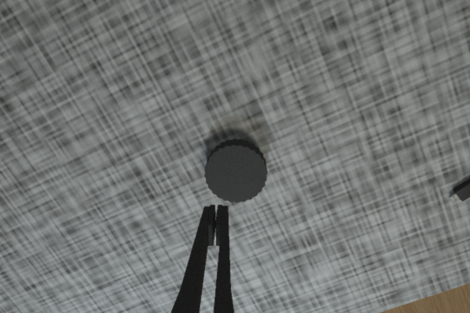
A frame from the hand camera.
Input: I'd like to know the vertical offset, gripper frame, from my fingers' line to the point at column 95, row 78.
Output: Up: 4.2 cm.
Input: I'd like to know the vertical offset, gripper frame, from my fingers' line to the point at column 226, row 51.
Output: Up: 6.5 cm.
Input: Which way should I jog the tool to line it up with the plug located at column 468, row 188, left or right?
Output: Right.
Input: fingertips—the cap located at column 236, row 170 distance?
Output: 14.6 cm.
